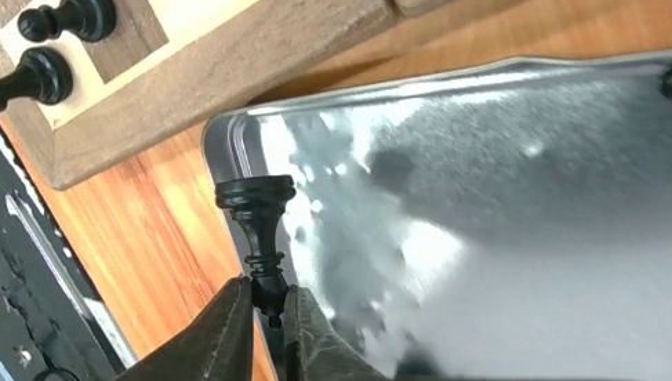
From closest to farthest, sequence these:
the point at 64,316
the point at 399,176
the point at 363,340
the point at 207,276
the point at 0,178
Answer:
1. the point at 399,176
2. the point at 363,340
3. the point at 207,276
4. the point at 0,178
5. the point at 64,316

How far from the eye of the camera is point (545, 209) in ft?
0.509

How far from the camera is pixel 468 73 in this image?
14.7 cm

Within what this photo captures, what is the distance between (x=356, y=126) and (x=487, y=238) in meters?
0.047

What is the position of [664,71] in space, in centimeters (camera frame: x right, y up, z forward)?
(6.7, 2.4, 12.8)

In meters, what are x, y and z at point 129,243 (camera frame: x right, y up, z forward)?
(-0.084, -0.022, 0.235)

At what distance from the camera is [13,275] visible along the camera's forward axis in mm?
283

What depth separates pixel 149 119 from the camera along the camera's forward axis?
0.167m

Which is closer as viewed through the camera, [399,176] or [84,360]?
[399,176]

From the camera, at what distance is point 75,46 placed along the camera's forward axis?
0.167 metres

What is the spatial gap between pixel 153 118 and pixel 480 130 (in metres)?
0.089

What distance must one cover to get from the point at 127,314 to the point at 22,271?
0.069 meters

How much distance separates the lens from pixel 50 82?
0.555 feet

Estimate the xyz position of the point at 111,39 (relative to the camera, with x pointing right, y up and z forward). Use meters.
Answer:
(-0.062, 0.041, 0.161)

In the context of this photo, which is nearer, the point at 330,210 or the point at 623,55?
the point at 623,55

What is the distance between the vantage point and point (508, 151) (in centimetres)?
15.3

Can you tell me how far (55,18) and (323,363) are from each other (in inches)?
4.36

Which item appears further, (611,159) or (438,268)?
(438,268)

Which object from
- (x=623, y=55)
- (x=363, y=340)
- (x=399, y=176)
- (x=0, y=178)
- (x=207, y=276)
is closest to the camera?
(x=623, y=55)

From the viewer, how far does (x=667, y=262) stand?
14.8 centimetres

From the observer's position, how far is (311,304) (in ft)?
0.409

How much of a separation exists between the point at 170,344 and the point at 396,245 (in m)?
0.093
